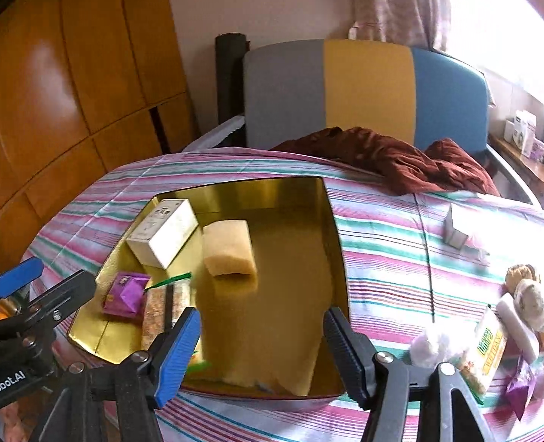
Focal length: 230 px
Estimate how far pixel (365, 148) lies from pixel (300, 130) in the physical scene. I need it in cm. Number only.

59.6

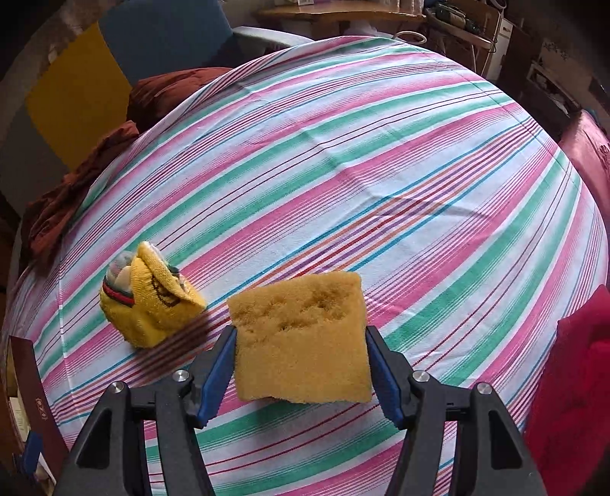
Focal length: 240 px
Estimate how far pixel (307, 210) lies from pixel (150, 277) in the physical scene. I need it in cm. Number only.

11.7

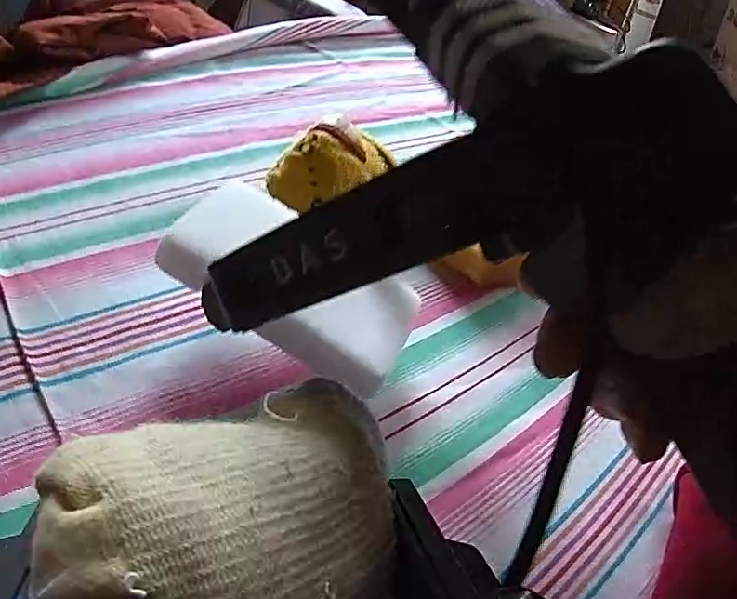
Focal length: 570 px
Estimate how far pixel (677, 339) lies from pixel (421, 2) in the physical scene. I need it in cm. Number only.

8.7

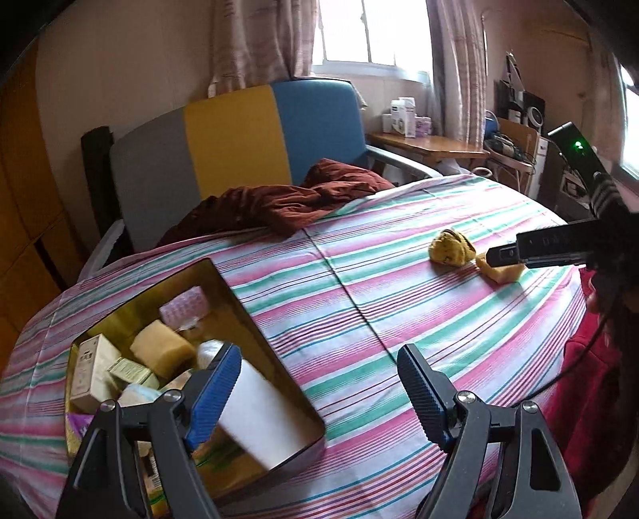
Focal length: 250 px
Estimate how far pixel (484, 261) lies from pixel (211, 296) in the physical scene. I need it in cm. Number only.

40.8

